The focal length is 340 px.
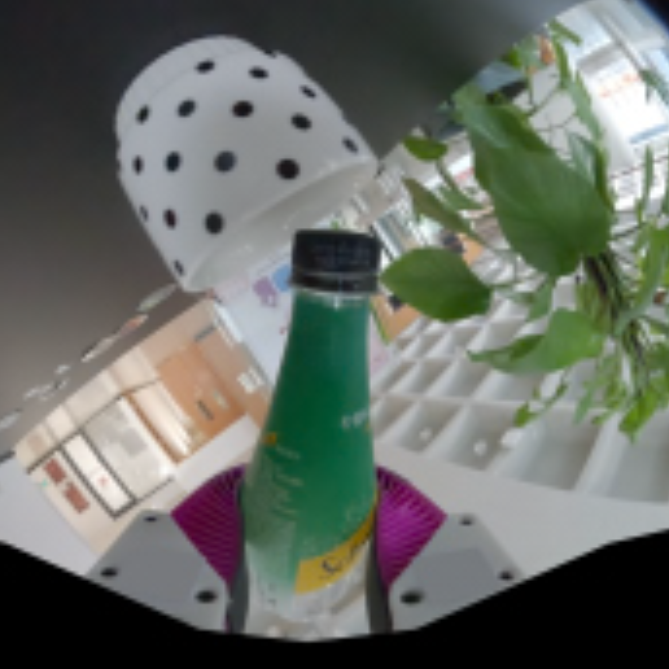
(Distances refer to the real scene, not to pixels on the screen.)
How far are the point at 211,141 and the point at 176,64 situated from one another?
0.134ft

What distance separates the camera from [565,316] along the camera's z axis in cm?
40.7

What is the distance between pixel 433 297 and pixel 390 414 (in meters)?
5.307

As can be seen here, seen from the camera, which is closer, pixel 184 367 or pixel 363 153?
pixel 363 153

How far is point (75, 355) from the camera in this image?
0.360 meters

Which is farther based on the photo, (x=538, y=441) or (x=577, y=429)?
(x=538, y=441)

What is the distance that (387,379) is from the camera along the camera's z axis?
6.746m

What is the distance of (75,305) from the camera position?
0.232 m

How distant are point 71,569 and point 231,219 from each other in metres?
3.551

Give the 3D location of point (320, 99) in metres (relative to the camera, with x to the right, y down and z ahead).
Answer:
(-0.003, -0.085, 0.102)

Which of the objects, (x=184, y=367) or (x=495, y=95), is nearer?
(x=495, y=95)

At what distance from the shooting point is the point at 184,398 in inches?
251.60

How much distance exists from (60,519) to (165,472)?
12.223 feet

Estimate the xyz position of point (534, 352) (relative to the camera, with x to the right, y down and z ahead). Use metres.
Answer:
(0.259, 0.022, 0.383)

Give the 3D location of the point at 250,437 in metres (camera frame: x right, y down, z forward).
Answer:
(-1.769, 2.220, 6.935)

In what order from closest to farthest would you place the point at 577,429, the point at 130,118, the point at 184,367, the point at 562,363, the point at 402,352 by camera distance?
the point at 130,118, the point at 562,363, the point at 577,429, the point at 184,367, the point at 402,352

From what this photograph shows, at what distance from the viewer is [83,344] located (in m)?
0.344

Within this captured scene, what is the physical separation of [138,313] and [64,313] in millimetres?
196

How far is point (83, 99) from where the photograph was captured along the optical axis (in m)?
0.069

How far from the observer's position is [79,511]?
14.540 ft

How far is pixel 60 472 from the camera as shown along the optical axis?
4377 mm

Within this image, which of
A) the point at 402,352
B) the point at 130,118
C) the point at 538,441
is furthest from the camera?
the point at 402,352

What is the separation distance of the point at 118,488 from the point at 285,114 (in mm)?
7113
